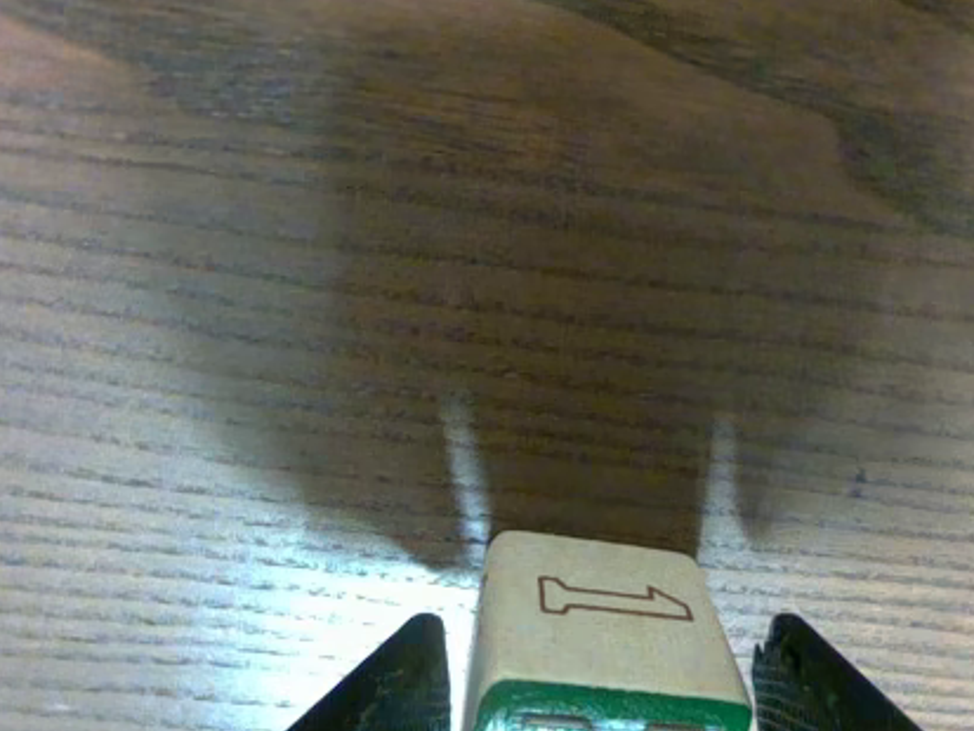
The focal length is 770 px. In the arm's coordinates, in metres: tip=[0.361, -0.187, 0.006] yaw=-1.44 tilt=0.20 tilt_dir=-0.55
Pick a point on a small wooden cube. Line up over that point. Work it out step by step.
Small wooden cube: pixel (604, 729)
Spot straight below the gripper: (589, 660)
Offset right in the image ≈ -0.001 m
Offset up in the image ≈ 0.006 m (as if seen from straight overhead; perspective puts the point's pixel below the landing spot)
Image right, in the arm's axes = (cos(yaw), sin(yaw)) = (cos(-1.44), sin(-1.44)) = (0.130, -0.991)
Image up, in the arm's axes = (-sin(yaw), cos(yaw)) = (0.991, 0.130)
Move = offset right × image right + offset up × image up = -0.001 × (0.130, -0.991) + 0.006 × (0.991, 0.130) = (0.006, 0.002) m
New position = tip + move = (0.361, -0.187) + (0.006, 0.002) = (0.367, -0.185) m
Distance to move = √(0.006² + 0.002²) = 0.006 m
Already lined up (within 0.02 m)? 0.006 < 0.02, so yes
